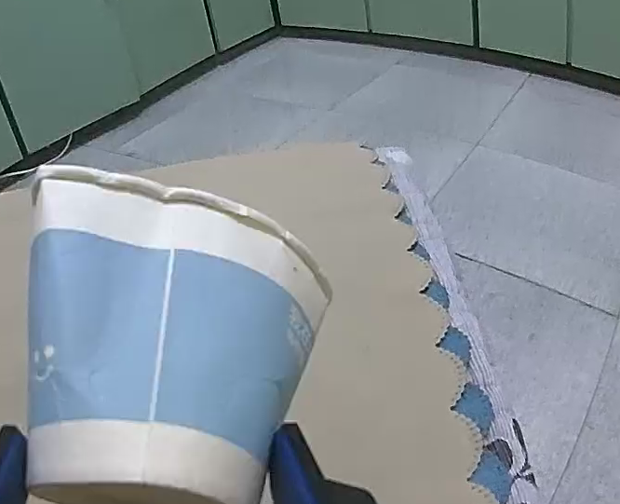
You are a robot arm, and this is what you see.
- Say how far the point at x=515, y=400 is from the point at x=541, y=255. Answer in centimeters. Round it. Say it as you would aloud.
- thirty-nine centimetres
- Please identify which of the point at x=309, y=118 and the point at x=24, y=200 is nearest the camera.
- the point at x=24, y=200
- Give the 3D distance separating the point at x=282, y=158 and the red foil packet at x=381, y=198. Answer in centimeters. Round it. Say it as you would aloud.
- no red foil packet in this image
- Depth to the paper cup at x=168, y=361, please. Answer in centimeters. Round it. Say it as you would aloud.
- ten centimetres
